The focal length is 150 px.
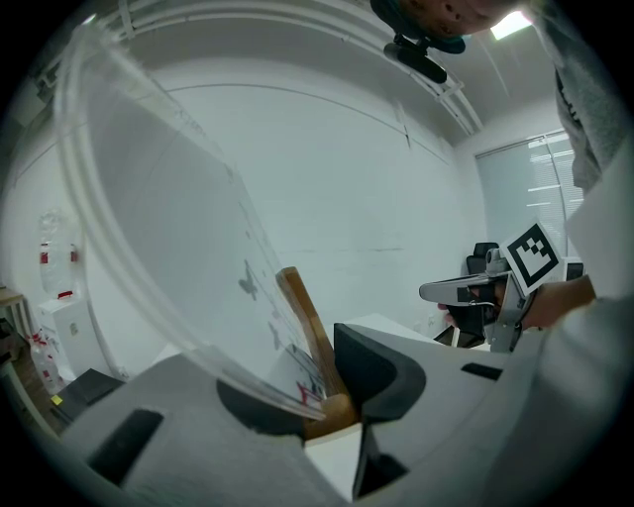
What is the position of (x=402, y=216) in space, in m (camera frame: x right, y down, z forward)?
(0.646, -0.282, 1.031)

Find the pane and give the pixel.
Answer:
(150,227)

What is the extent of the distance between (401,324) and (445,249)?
943 millimetres

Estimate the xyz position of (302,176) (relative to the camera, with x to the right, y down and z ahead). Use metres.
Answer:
(-0.081, -0.414, 0.752)

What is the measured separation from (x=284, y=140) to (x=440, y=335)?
2.40 metres

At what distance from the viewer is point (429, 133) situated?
1.30 meters

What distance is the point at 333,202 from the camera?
81.9cm

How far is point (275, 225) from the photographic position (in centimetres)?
70.8

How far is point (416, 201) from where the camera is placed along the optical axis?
110.4 cm

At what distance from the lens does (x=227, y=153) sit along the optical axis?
608 millimetres

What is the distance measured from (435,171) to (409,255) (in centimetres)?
109.6

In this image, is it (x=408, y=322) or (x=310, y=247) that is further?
(x=408, y=322)

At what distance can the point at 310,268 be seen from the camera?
77.4cm

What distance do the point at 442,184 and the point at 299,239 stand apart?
1.75 m

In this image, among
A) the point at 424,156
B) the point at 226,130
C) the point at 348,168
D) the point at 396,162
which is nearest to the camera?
the point at 226,130

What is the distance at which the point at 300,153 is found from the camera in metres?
0.75

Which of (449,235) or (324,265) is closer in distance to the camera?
(324,265)

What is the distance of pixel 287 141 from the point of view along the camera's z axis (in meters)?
0.72
